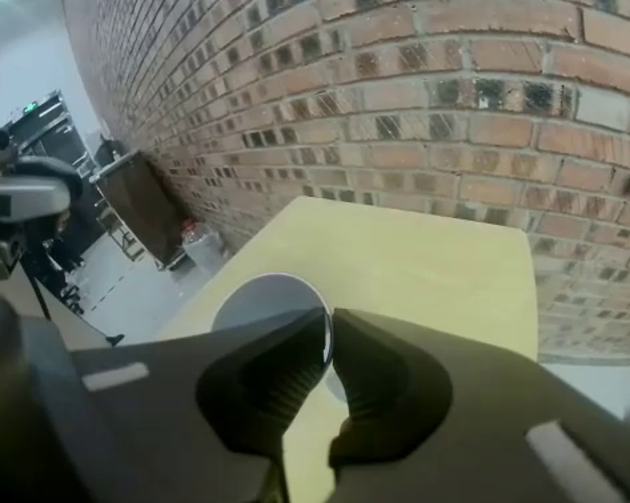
Question: Tell me if the point at (264, 257) is beyond 100 centimetres from the camera. (Y/N)
Answer: N

Question: does the point at (201, 107) sit closer to the lens than the point at (402, 170) does
(Y/N)
Answer: N

Question: Quick one: the brick wall at (437, 52) or the table at (437, 256), which is farther out from the camera?
Answer: The table is more distant.

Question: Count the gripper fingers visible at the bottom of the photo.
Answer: Two

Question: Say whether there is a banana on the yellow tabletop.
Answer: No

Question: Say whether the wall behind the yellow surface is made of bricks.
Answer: Yes

